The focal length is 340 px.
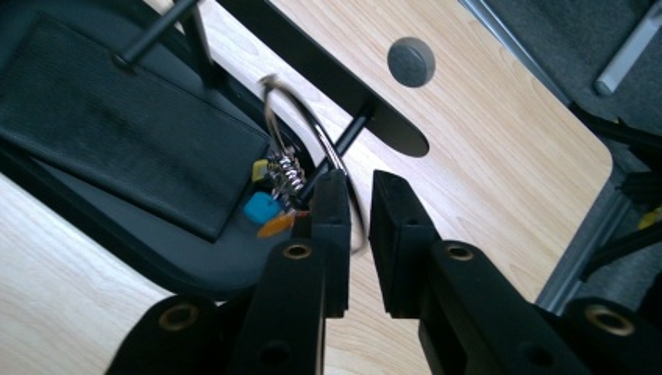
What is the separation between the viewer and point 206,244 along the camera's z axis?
279mm

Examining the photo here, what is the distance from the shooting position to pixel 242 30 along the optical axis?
0.974 ft

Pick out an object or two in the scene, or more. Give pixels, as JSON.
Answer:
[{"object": "thin metal key ring", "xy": [313, 157]}]

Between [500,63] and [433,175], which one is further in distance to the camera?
[500,63]

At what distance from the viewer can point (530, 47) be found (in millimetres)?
1156

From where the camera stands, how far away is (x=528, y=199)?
0.354 metres

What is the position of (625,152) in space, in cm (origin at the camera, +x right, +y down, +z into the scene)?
(106.2, -12.6, 121.3)

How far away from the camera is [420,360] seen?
12.58 inches

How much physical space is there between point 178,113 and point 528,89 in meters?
0.347

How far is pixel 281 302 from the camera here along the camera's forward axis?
58mm

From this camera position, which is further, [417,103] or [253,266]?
[417,103]

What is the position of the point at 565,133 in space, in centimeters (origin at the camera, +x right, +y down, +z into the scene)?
(25.8, -5.9, 36.9)

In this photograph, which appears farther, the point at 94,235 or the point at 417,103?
the point at 417,103

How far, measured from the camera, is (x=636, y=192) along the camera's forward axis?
118.1 cm

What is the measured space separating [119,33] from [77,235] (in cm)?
16.3

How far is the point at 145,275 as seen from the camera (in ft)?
0.885

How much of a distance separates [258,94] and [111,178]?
13.2 centimetres

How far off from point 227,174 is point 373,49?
0.181m
